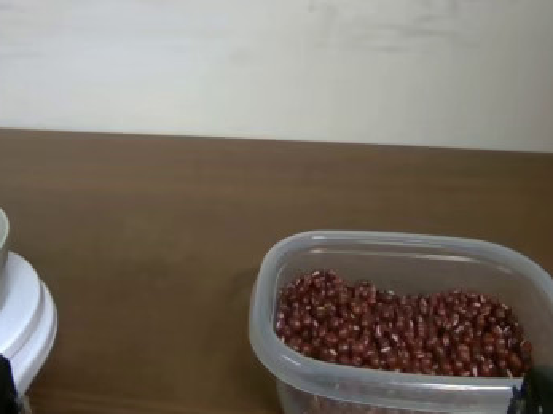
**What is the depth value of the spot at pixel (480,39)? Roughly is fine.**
roughly 55 cm

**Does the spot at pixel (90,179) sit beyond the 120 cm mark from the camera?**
no

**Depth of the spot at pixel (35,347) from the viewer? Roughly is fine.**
roughly 30 cm

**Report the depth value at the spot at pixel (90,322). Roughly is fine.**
roughly 35 cm

